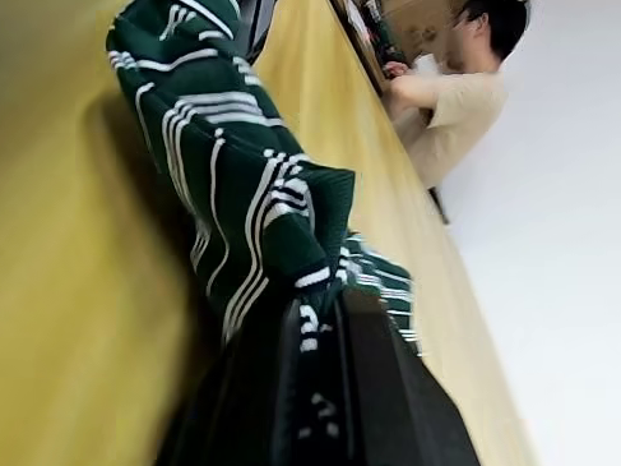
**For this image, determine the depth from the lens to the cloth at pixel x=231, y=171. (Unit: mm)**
Approximately 105 mm.

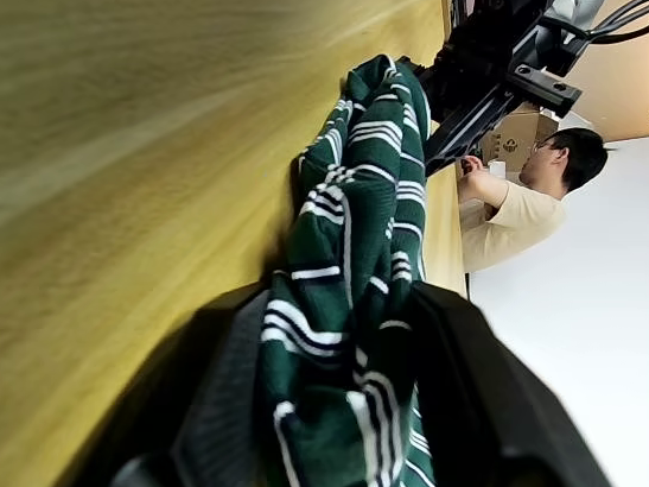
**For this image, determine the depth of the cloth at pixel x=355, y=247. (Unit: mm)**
Approximately 99 mm.

